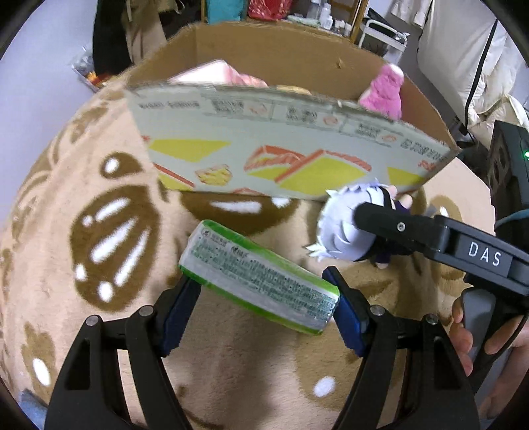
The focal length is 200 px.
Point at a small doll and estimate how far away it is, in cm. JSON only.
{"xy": [339, 239], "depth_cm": 13.8}
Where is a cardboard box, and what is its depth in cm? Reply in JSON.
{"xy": [274, 142], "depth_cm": 11.7}
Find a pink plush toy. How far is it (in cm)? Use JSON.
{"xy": [381, 97], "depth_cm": 15.3}
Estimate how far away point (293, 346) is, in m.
0.14
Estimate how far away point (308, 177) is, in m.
0.15
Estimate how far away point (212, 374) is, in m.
0.12
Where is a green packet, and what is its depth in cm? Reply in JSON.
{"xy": [245, 272], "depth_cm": 8.5}
